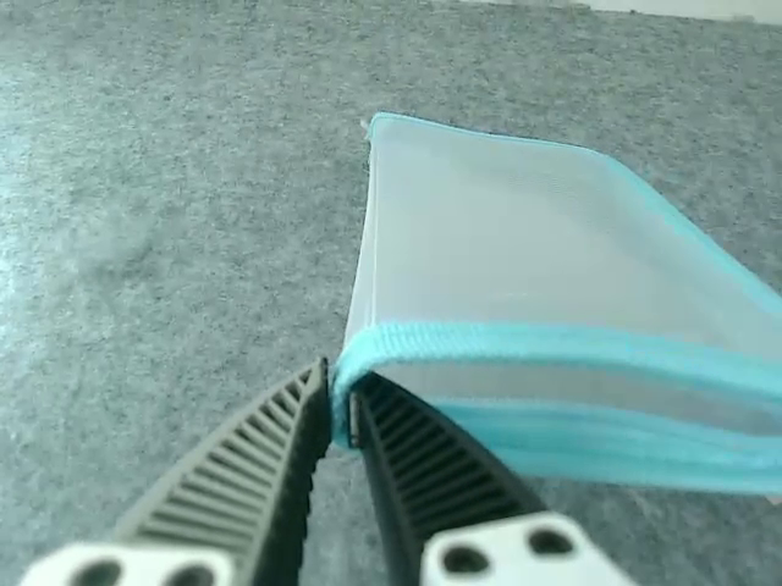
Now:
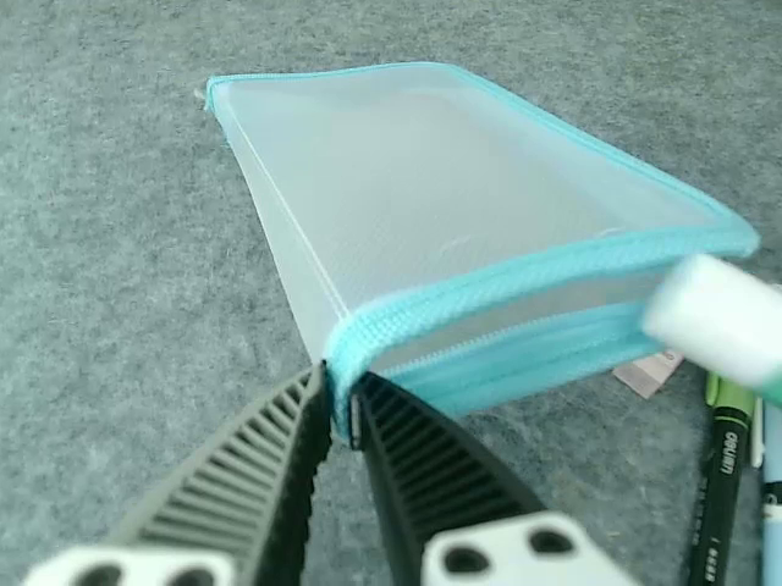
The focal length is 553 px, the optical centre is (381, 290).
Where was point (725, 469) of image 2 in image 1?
out of view
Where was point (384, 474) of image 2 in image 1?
on the gripper
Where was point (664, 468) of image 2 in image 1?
[775, 575]
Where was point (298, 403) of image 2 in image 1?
on the gripper
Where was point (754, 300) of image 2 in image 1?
out of view
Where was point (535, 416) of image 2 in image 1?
[657, 496]
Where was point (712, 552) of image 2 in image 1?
out of view
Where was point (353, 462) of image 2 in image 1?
hidden
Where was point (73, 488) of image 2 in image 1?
hidden
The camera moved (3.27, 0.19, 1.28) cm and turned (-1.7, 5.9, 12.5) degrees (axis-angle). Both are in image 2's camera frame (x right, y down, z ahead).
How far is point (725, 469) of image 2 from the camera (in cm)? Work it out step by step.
Same point in image 1: out of view, so can't triangulate
Depth by eye: about 16.9 cm
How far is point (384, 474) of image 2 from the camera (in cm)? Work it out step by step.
Same point in image 1: it moves with the camera, so can't triangulate
Depth by eye: about 9.5 cm
